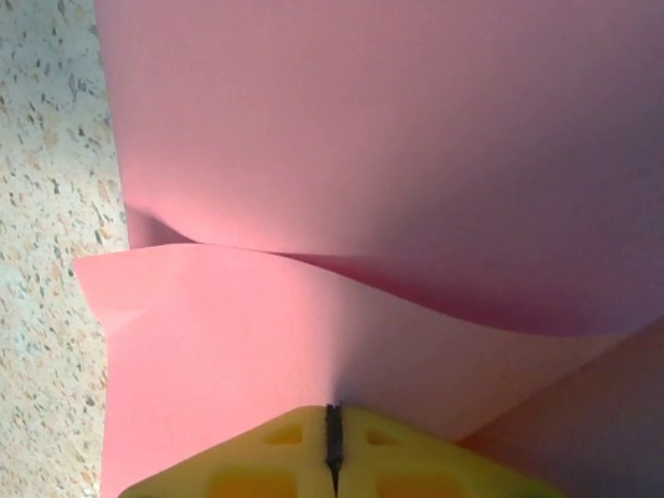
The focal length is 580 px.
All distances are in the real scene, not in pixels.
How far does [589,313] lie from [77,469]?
16.2 cm

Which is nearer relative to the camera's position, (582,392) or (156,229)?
(582,392)

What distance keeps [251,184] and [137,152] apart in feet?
0.10

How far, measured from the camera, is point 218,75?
8.8 cm

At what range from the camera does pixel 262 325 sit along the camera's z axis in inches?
3.91

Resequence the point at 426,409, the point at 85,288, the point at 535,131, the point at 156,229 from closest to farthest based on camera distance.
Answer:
1. the point at 535,131
2. the point at 426,409
3. the point at 156,229
4. the point at 85,288

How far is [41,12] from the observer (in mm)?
112

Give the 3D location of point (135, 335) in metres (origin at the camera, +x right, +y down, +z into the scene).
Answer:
(-0.043, 0.019, 0.125)

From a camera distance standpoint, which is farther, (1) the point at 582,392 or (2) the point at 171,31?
(2) the point at 171,31

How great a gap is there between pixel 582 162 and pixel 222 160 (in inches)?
2.19

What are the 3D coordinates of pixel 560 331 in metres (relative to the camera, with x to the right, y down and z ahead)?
(0.027, 0.010, 0.068)

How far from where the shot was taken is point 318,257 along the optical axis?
0.288ft

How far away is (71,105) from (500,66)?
0.09 m

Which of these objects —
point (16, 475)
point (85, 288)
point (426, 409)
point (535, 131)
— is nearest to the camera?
point (535, 131)

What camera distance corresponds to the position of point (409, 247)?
0.08 metres

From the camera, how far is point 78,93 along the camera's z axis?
11.3cm

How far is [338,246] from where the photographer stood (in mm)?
84

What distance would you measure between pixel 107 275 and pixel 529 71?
9.8 centimetres

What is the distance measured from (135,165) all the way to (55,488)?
5.35 inches

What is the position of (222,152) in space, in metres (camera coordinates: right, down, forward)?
(-0.018, -0.016, 0.093)

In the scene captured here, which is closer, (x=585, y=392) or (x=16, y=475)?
(x=585, y=392)

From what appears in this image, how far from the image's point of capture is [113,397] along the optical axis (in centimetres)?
14.0

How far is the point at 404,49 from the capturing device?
68 mm
